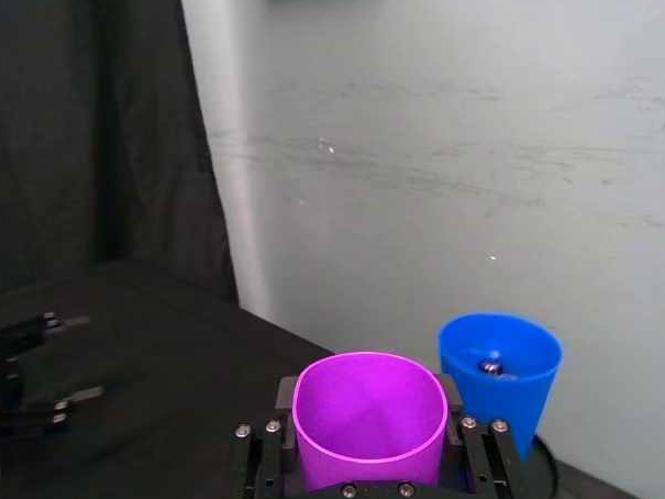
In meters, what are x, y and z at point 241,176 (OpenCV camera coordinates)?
(-0.210, -0.168, 0.999)

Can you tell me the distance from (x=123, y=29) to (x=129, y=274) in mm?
425

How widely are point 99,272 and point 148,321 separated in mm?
237

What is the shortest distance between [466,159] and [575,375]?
1.186 feet

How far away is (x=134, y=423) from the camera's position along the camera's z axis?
0.42 meters

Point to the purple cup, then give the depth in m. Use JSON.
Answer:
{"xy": [368, 410], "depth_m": 0.169}

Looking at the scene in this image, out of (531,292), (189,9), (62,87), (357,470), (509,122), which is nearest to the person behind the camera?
(357,470)

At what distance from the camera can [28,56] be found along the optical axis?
2.155 ft

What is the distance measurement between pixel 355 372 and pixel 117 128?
0.78 meters

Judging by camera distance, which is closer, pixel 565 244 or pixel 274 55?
pixel 565 244

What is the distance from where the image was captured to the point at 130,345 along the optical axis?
0.55 meters

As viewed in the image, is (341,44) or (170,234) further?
(170,234)

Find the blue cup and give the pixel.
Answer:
(498,372)

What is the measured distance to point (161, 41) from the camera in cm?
78.5

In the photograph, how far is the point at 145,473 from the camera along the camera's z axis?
36.9 centimetres

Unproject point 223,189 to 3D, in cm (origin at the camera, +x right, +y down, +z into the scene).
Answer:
(-25.8, -14.2, 103.0)

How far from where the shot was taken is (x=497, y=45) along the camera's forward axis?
1.861ft

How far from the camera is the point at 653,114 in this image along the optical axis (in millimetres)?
486

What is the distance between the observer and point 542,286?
2.065 feet
